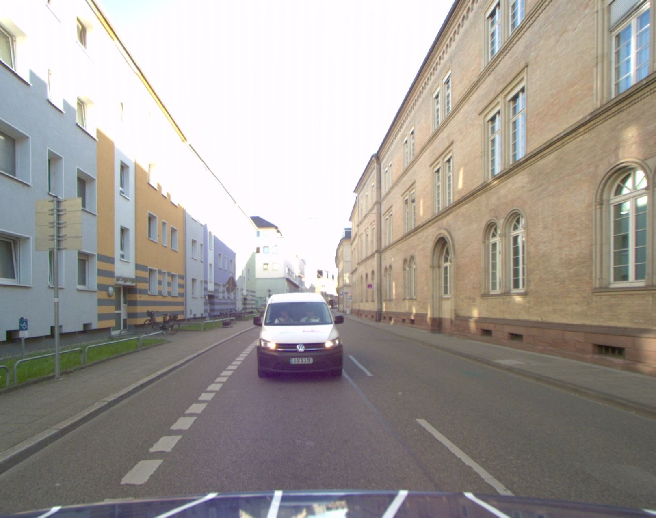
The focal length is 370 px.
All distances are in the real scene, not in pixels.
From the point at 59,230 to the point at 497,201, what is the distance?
13511 millimetres

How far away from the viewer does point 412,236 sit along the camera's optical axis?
940 inches

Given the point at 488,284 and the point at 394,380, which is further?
the point at 488,284

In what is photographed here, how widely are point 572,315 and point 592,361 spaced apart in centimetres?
131

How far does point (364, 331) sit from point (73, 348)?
15799 millimetres

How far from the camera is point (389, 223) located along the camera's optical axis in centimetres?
3015

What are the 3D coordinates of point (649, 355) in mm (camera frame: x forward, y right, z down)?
(8037, 6245, 1973)

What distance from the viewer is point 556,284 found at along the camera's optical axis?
11.1 metres

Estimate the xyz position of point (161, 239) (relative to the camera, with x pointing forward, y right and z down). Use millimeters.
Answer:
(19200, -9057, -1063)

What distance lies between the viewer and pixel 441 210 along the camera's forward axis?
763 inches

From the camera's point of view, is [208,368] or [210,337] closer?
[208,368]

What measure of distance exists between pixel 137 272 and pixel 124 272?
3.88 ft

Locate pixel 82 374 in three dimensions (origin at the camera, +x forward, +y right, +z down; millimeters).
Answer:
(7255, -5436, 2505)

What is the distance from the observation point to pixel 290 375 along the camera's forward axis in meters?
7.00

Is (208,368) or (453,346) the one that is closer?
(208,368)

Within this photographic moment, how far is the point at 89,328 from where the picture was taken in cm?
1189

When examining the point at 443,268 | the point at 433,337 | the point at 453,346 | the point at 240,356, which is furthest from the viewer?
the point at 443,268

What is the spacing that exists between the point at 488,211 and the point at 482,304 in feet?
11.4

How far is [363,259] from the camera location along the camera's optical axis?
133 ft

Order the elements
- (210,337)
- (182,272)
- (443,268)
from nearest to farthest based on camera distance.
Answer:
1. (210,337)
2. (443,268)
3. (182,272)

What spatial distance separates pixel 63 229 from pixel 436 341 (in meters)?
14.1

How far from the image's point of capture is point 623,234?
9.76 metres

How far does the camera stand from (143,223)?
55.4 feet
